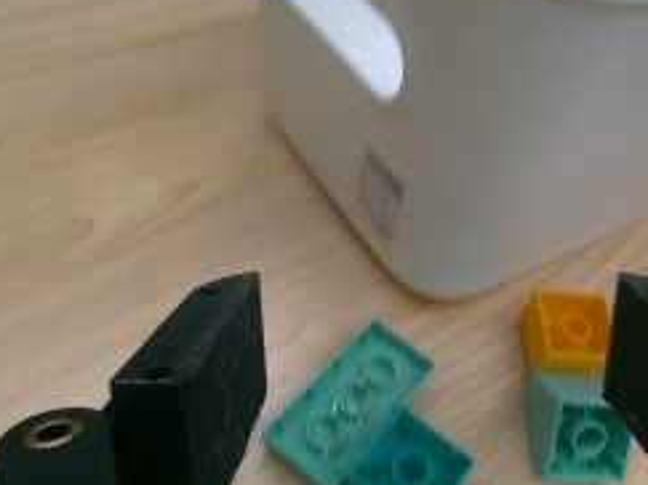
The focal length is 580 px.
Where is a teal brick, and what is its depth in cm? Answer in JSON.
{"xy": [412, 473], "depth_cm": 19.5}
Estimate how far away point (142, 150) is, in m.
0.280
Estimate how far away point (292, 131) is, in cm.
27.6
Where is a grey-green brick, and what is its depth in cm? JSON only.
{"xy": [577, 427], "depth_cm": 21.0}
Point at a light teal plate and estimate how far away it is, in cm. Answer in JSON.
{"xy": [350, 403], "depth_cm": 21.5}
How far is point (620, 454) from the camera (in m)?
0.216
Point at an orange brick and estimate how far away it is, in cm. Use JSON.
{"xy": [566, 329], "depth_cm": 24.3}
